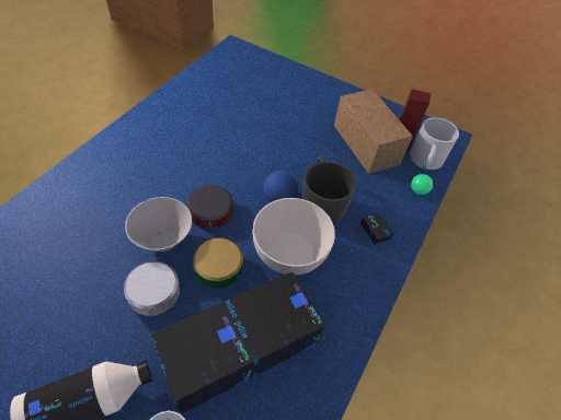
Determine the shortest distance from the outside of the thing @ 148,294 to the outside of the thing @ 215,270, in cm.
3 cm.

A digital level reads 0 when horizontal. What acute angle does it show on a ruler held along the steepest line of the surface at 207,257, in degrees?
0°.

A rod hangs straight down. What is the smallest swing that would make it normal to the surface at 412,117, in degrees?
90°.

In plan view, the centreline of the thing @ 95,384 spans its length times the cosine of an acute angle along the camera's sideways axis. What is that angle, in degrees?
25°.

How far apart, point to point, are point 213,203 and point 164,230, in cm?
10 cm.

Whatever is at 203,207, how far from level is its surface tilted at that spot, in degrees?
0°.

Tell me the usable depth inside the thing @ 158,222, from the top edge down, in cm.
6 cm.

